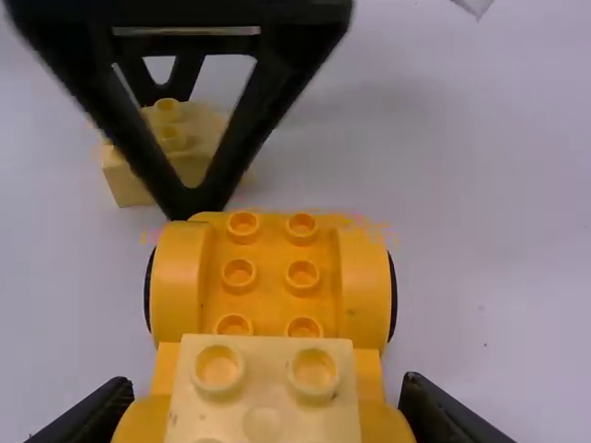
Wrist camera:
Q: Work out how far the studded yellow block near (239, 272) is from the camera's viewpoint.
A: 0.103 m
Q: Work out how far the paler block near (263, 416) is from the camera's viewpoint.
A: 0.065 m
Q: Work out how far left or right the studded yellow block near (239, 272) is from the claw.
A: 0.007 m to the left
